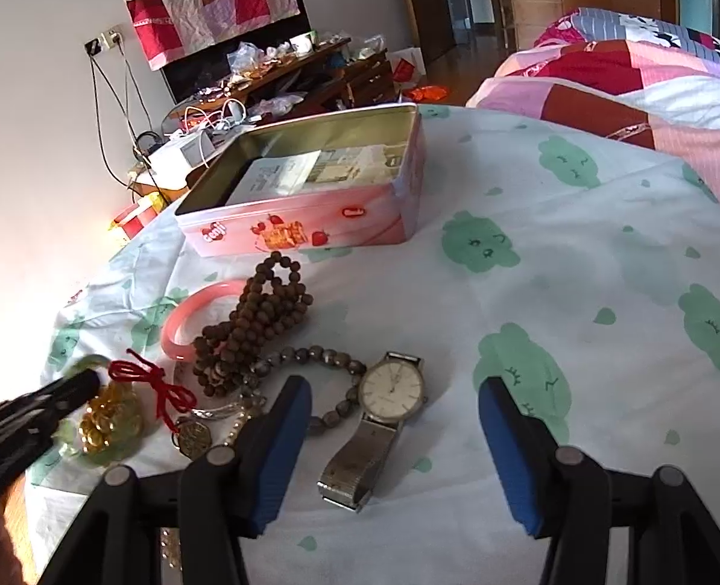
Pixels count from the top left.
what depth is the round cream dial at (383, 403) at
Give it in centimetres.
16.7cm
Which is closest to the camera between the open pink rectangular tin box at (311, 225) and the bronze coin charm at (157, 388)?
the bronze coin charm
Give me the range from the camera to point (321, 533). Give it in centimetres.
13.5cm
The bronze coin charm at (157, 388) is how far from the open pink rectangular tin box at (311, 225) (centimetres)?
15.0cm
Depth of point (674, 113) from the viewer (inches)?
15.1in
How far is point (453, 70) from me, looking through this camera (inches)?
100.8in
